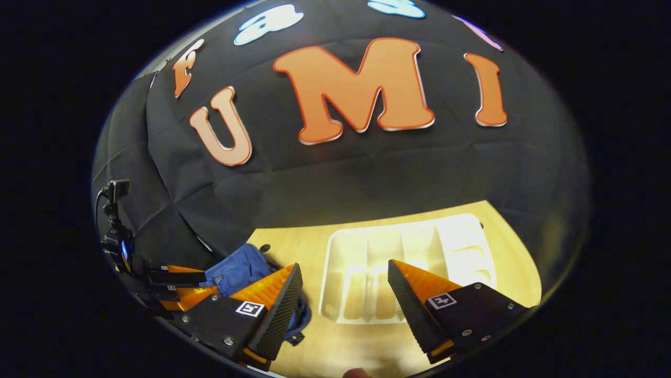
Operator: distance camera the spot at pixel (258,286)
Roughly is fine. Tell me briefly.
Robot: 0.10 metres or so.
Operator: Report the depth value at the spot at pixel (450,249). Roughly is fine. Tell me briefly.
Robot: I'd estimate 0.26 metres.
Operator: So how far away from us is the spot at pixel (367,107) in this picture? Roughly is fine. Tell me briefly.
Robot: The spot at pixel (367,107) sits about 0.34 metres away.
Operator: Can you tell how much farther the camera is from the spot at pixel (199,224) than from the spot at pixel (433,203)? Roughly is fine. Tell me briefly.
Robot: The spot at pixel (199,224) is 0.17 metres farther back.
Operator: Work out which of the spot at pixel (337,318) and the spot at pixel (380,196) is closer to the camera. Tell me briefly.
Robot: The spot at pixel (337,318) is in front.
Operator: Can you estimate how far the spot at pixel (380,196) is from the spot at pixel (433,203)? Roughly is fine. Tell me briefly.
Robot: Approximately 0.20 metres.
